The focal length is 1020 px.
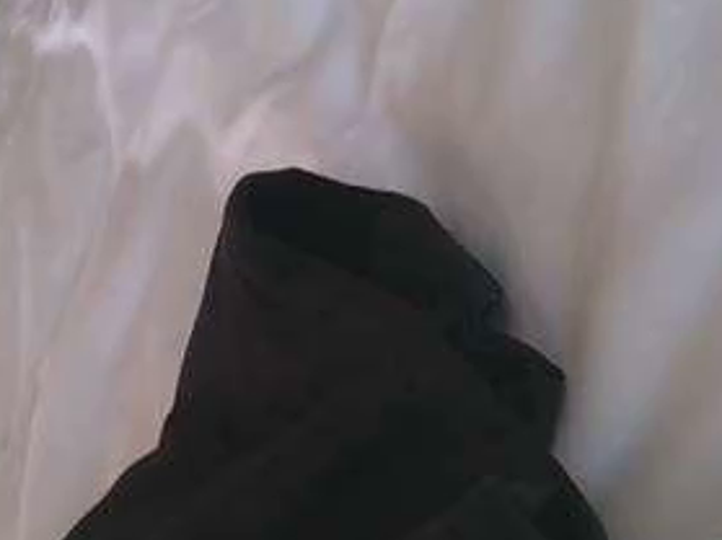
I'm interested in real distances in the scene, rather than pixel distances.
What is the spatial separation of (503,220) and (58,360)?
0.819ft

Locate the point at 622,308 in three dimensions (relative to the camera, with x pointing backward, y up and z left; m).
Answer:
(-0.194, -0.008, -0.049)

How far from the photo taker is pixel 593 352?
0.644 ft

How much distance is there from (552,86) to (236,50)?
18.1 cm

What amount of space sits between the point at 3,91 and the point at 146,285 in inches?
25.59

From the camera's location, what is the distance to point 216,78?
39.4cm

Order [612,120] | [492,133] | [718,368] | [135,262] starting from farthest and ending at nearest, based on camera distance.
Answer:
[135,262], [492,133], [612,120], [718,368]

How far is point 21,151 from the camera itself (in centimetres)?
66.5

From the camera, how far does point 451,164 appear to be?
0.258 meters

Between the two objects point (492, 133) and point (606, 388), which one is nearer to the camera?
point (606, 388)

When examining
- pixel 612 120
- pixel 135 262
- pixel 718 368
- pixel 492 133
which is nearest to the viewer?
pixel 718 368

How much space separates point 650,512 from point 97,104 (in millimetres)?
471

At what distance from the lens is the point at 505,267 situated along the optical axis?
229 mm

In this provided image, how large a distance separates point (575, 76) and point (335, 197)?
61 mm

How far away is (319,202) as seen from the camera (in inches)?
9.73

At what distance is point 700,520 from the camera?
162mm

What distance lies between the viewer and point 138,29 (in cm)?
54.5

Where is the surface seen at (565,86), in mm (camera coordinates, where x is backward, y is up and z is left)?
(-230, 40, -44)

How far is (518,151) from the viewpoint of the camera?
237 millimetres

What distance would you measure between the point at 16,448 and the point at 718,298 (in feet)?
1.107

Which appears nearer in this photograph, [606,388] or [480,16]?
[606,388]

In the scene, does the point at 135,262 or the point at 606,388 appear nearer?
the point at 606,388

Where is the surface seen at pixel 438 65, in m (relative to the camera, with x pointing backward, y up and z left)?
(-0.278, 0.054, -0.020)
